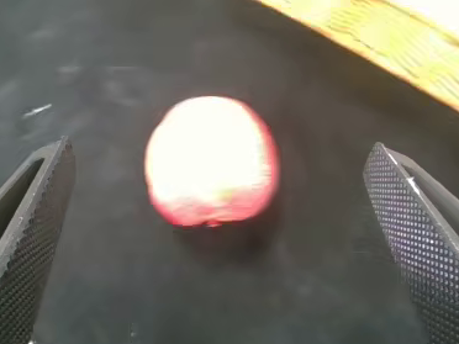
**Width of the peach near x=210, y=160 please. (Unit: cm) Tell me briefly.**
Measured across, the peach near x=210, y=160 comes to 7.1 centimetres.

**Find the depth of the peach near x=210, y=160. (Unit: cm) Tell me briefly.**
The peach near x=210, y=160 lies at roughly 19.2 centimetres from the camera.

